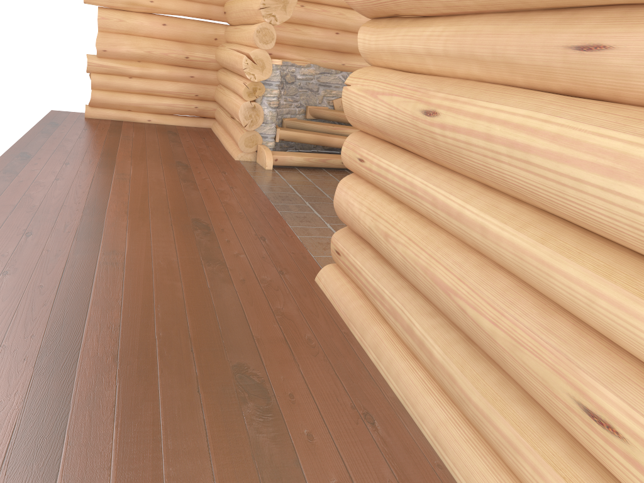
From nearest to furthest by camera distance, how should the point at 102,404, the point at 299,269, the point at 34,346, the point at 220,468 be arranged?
the point at 220,468, the point at 102,404, the point at 34,346, the point at 299,269

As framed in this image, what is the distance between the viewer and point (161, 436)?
8.03 feet

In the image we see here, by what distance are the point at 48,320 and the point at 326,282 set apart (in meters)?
1.87

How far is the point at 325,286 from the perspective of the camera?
414 cm

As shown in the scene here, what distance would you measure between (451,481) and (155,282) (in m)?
2.44

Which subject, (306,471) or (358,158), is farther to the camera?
(358,158)

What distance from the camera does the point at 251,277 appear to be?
424 cm

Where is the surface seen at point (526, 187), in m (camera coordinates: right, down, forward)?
(0.79, -0.21, 2.15)

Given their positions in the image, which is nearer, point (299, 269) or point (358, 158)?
point (358, 158)

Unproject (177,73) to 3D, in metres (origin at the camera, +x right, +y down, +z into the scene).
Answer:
(-2.74, -3.19, 10.57)

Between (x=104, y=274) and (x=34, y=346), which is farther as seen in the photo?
(x=104, y=274)

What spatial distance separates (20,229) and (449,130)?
369 cm

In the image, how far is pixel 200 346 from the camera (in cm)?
320

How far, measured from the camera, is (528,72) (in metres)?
2.32

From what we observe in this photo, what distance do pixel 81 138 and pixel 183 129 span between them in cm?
229

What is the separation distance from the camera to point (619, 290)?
1.74 meters

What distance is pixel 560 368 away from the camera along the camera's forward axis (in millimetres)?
1918

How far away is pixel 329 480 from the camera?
232cm

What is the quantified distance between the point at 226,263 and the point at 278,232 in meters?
1.01

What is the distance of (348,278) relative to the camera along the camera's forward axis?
405 cm

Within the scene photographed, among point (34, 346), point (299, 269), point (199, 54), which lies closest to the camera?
point (34, 346)

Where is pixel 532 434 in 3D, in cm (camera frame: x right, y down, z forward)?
(80, 73, 212)

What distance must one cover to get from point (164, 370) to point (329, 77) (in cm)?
766
